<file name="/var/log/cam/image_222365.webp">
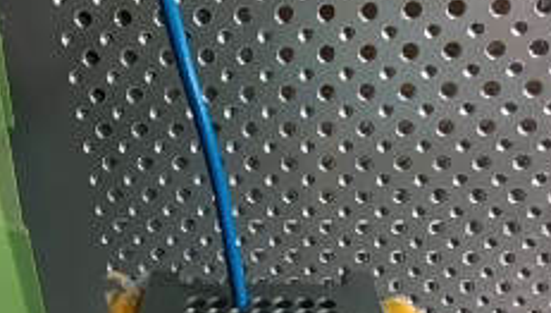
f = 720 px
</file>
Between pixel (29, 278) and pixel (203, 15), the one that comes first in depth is pixel (203, 15).
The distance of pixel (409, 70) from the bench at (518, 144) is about 0.07 m.
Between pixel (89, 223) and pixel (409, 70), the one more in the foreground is pixel (409, 70).
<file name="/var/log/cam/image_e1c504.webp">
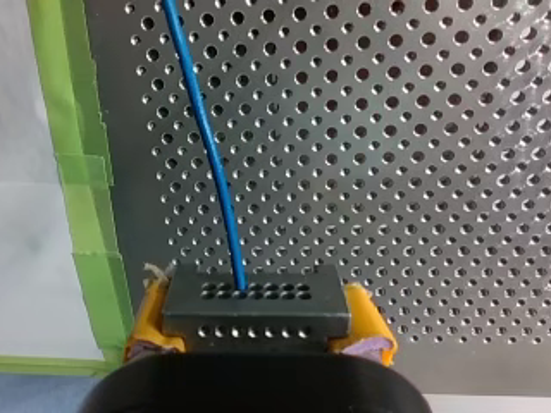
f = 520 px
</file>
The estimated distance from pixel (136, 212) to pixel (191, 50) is 0.14 m.
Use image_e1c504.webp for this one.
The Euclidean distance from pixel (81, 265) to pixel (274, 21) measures 0.25 m.
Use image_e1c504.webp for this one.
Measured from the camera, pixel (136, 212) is 0.40 m away.
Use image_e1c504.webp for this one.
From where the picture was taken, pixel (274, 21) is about 0.33 m away.
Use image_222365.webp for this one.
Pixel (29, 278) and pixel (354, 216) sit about 0.20 m from each other.
